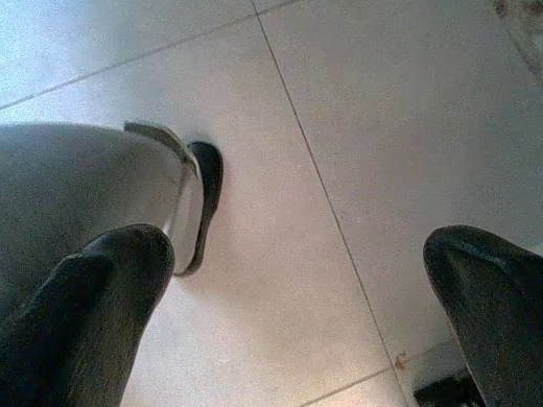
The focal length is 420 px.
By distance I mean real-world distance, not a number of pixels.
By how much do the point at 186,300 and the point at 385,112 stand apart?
419mm

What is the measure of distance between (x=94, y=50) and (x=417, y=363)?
0.690 m

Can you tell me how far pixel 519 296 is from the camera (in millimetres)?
68

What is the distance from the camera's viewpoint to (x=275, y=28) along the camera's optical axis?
2.050ft

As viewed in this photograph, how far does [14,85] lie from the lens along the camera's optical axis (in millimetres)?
608

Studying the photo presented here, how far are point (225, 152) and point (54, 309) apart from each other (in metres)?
0.573

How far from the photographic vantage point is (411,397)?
67.0cm

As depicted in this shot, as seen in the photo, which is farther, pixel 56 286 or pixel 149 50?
pixel 149 50

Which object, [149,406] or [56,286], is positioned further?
[149,406]

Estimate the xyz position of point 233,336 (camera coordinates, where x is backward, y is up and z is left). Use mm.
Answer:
(-645, -203, 58)

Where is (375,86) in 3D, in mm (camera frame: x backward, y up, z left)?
(-640, 182, -160)

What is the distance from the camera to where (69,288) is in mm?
68

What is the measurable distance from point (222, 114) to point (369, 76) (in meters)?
0.232

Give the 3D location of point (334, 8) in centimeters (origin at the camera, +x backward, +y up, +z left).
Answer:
(-62.9, 29.8, -9.6)

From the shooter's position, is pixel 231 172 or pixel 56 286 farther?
pixel 231 172

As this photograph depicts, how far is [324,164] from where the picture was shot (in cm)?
64.1

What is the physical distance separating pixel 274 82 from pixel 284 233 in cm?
22.9

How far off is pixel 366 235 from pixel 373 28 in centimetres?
31.9

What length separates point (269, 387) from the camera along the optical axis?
0.653 meters

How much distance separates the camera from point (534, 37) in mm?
654

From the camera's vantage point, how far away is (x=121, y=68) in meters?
0.614
